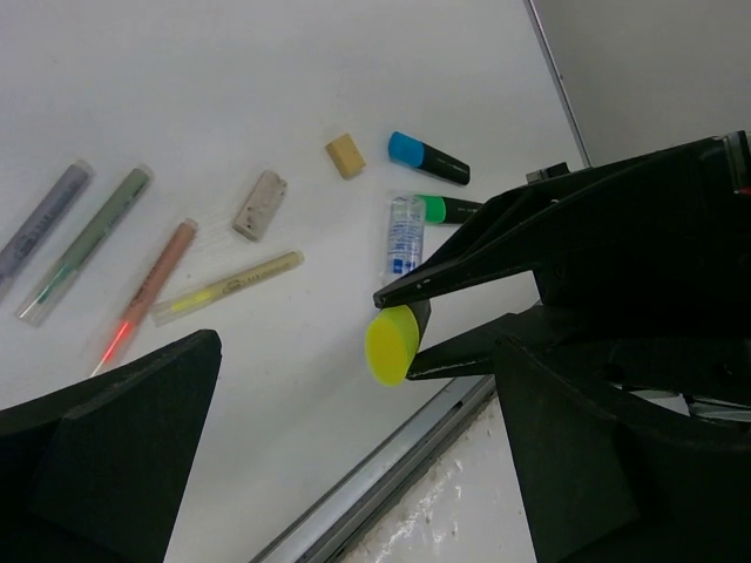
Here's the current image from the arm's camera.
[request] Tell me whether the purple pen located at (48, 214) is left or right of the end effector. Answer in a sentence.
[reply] I'd say left.
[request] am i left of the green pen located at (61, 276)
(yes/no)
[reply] no
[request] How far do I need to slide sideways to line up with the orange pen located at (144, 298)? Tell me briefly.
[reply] Just about 0.138 m to the left.
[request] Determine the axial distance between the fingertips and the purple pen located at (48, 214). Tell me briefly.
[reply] Close to 0.118 m.
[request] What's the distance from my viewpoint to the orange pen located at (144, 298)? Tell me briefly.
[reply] 0.288 m or so.
